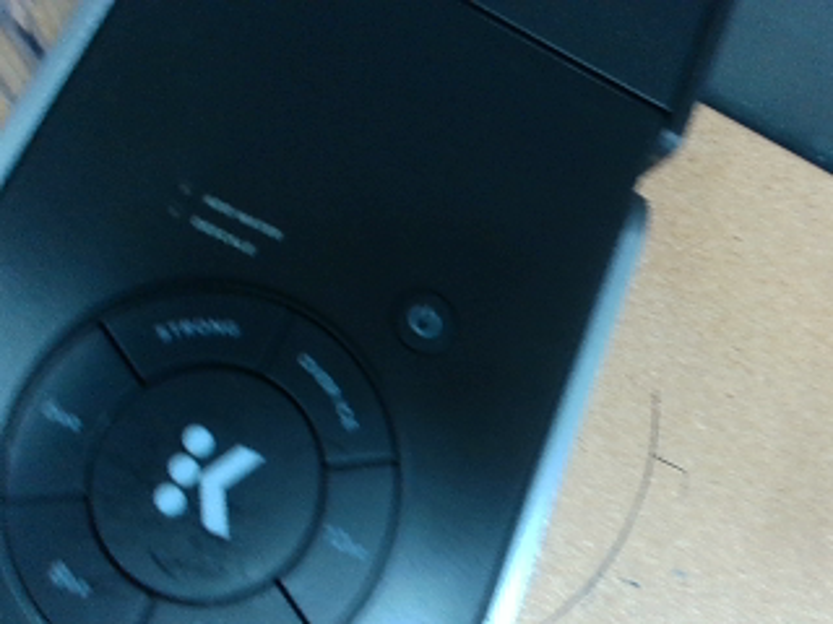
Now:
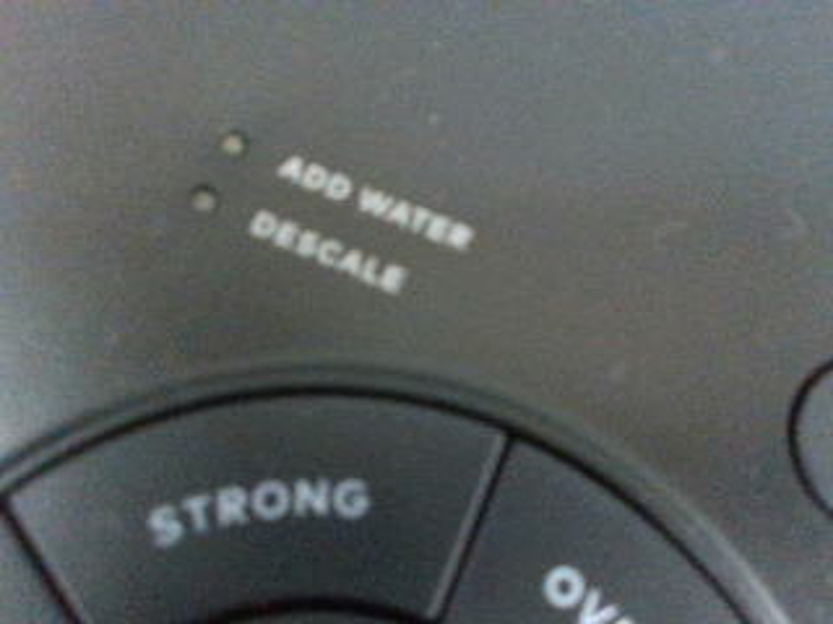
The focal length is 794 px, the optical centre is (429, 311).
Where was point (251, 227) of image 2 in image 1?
[192, 223]
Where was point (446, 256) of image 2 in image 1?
[273, 243]
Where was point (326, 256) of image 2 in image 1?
[226, 239]
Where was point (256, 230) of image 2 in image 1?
[195, 225]
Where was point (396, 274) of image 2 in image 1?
[253, 249]
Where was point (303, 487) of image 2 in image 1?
[212, 323]
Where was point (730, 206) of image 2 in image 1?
[382, 229]
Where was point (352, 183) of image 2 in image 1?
[234, 208]
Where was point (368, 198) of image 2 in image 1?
[241, 216]
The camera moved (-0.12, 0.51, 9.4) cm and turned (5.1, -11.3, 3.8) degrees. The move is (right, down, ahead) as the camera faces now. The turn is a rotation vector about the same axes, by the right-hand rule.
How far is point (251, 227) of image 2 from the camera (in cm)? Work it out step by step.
Same point in image 1: (192, 223)
Lens distortion: small
Corrected for the turn = (192, 223) rotated by (-5.1, 11.3, -3.8) degrees = (353, 306)
Parallax in x = 353 - 251 = 102 px
Pixels from centre = 353 - 429 = -76 px
Depth = (focal length * move right - pixels from centre * move ahead) / parallax = (794 * (-0.12) - (-76) * 9.4) / 102 = (-95.28 - (-714.4)) / 102 = 619.12 / 102 = 6.1 cm
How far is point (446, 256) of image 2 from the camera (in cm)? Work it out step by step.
Same point in image 1: (273, 243)
Lens distortion: small
Corrected for the turn = (273, 243) rotated by (-5.1, 11.3, -3.8) degrees = (430, 320)
Parallax in y = 320 - 256 = 64 px
Pixels from centre = 320 - 311 = 9 px
Depth = (focal length * move down - pixels from centre * move ahead) / parallax = (794 * 0.51 - 9 * 9.4) / 64 = (404.94 - 84.6) / 64 = 320.34 / 64 = 5.0 cm
